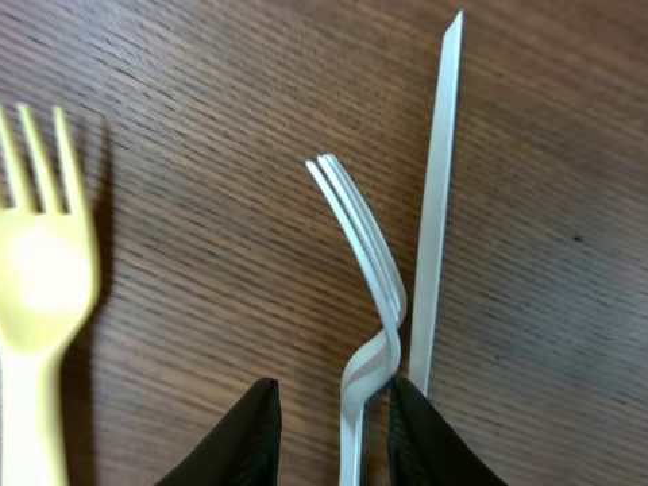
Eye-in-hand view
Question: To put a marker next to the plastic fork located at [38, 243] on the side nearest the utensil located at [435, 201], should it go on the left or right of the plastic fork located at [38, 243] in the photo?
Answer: right

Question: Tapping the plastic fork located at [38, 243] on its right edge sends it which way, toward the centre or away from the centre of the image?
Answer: away from the centre

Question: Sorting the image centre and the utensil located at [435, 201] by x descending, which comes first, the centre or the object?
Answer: the object

